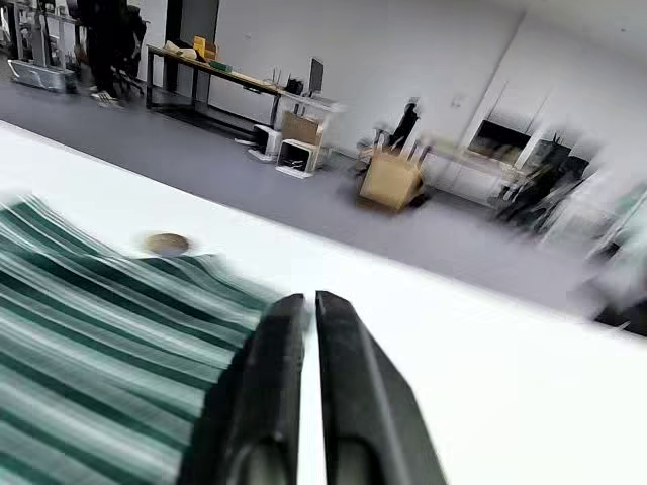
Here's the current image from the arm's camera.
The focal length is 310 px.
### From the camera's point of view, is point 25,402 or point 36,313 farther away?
point 36,313

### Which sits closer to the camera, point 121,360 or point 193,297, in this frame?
point 121,360

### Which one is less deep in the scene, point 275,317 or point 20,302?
point 275,317

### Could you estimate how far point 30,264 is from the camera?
23cm

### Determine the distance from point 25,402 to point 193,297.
11cm

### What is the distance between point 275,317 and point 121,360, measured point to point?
17cm

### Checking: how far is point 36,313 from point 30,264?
6cm

